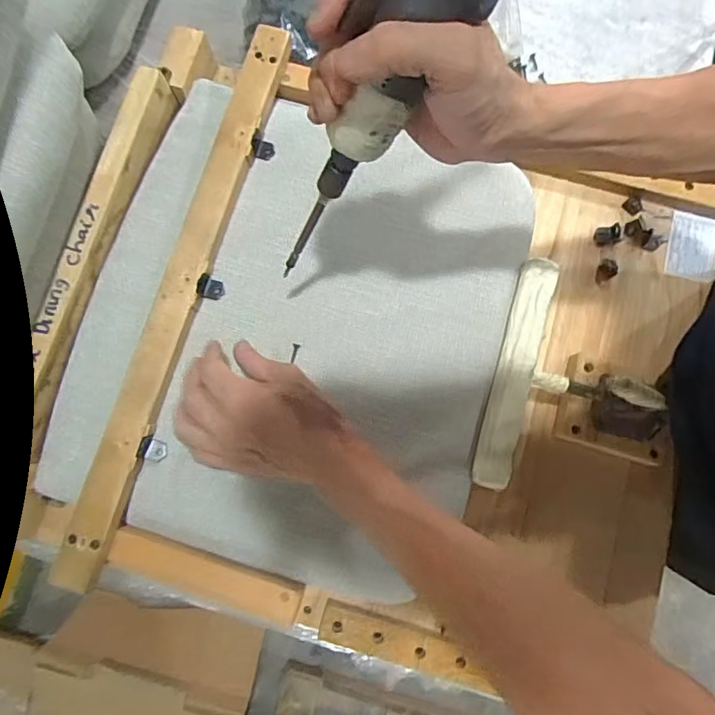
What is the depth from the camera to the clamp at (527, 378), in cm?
46.5
